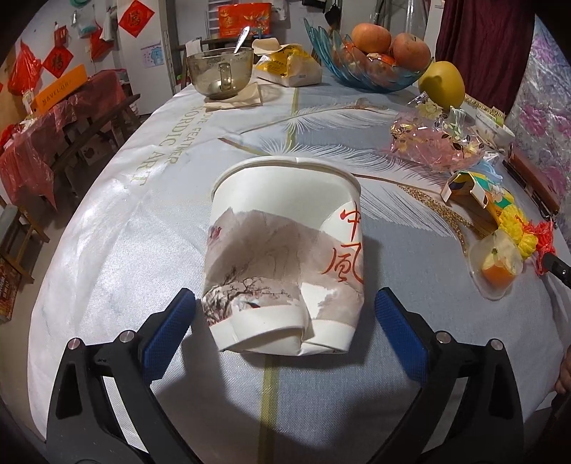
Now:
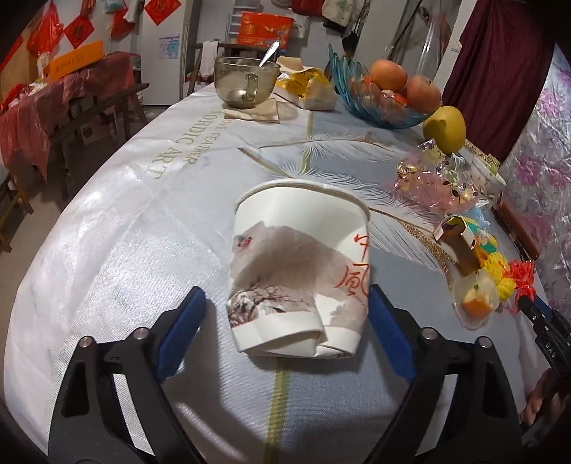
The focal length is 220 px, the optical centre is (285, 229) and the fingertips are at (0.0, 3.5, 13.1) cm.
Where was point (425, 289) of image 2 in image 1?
[436, 259]
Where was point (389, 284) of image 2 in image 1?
[393, 259]
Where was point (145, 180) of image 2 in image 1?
[131, 189]
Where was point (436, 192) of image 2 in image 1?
[438, 149]
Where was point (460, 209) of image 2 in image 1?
[466, 164]
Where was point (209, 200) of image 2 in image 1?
[191, 196]
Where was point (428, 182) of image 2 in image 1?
[427, 140]
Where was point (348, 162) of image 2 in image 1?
[338, 131]
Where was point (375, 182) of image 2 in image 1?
[369, 148]
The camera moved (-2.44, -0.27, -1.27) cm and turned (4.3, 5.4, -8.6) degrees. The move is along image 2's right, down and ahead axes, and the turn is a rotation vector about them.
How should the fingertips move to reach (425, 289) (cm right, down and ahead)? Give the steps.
Same point in image 1: (436, 259)
Lens distortion: too large to triangulate
Depth by eye ~ 15.3 cm
Right of the camera ~ 11.8 cm
Down from the camera ~ 5.1 cm
From the fingertips = (right, down, depth) - fingertips = (11.8, 5.1, 15.3) - (0.0, 3.5, 13.1) = (11.8, 1.6, 2.2) cm
Between the fingers? no
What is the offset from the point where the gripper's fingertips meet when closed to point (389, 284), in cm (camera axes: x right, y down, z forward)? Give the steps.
Same point in image 1: (393, 259)
Lens distortion: too large to triangulate
Depth by eye ~ 15.0 cm
Right of the camera ~ 7.8 cm
Down from the camera ~ 4.2 cm
From the fingertips = (right, down, depth) - fingertips = (7.8, 4.2, 15.0) - (0.0, 3.5, 13.1) = (7.8, 0.7, 1.9) cm
Between the fingers? no
